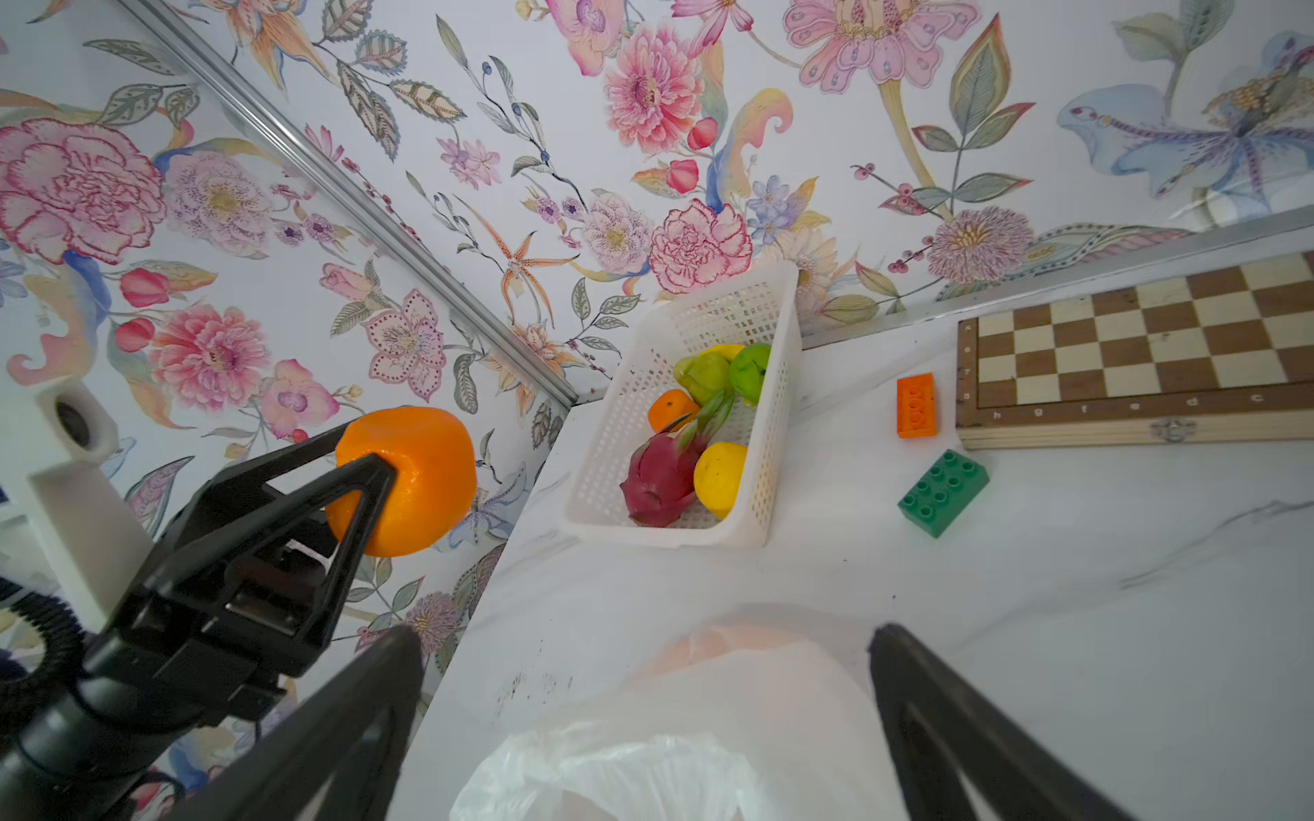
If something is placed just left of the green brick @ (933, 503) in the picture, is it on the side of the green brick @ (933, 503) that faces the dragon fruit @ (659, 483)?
yes
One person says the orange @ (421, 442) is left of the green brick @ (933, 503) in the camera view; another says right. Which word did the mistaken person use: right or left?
right
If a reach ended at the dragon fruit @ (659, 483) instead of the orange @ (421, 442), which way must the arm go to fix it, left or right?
left
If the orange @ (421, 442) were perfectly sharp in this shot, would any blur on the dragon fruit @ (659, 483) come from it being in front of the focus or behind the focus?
behind the focus
